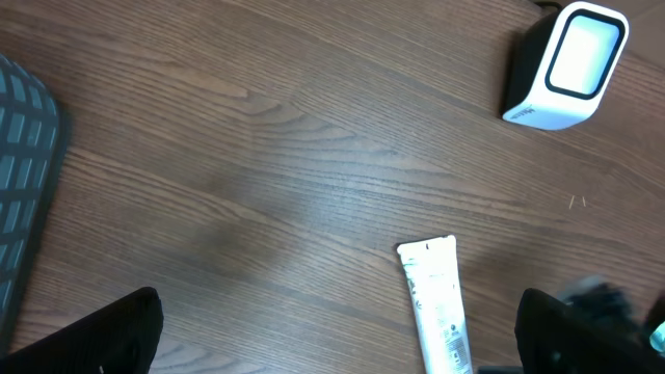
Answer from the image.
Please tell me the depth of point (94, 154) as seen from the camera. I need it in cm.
Around 35.0 cm
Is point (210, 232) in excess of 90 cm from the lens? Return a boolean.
False
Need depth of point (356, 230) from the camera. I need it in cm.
Around 39.5 cm
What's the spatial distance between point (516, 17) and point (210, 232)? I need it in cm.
Around 46.6 cm
